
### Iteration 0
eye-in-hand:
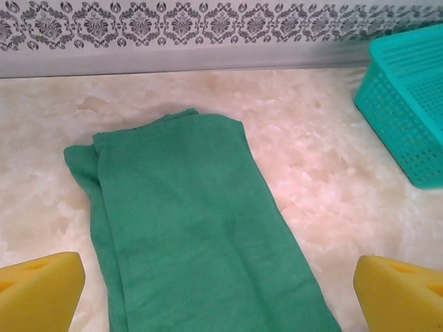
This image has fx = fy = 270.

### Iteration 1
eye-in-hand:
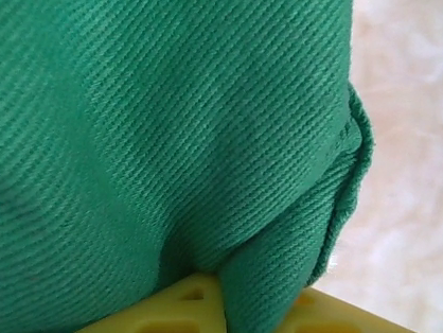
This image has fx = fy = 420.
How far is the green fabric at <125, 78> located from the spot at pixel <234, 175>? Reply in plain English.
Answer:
Around 0.024 meters.
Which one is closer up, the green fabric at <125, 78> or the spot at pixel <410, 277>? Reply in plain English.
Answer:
That would be the green fabric at <125, 78>.
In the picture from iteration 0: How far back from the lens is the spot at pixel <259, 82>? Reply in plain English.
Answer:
That's 0.475 meters.
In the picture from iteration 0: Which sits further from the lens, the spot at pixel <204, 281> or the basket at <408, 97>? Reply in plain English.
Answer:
The basket at <408, 97> lies farther out.
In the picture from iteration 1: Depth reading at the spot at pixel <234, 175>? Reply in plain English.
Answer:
I'd estimate 0.071 meters.
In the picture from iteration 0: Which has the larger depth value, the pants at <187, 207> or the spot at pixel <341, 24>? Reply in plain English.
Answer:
The spot at pixel <341, 24> is further away.
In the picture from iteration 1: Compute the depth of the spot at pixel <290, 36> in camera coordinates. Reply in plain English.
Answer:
Looks like 0.063 meters.
